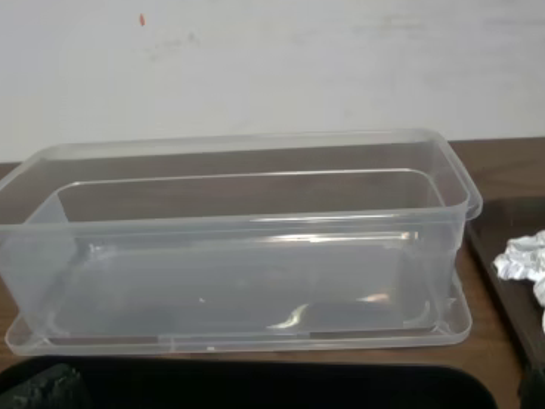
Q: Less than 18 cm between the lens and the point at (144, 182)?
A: nope
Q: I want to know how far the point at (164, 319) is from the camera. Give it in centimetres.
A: about 33.3 cm
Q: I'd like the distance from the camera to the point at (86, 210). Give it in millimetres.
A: about 422 mm
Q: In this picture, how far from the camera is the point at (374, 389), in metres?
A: about 0.256 m
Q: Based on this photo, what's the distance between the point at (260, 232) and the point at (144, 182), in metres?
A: about 0.169 m
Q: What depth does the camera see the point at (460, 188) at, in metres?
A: about 0.295 m
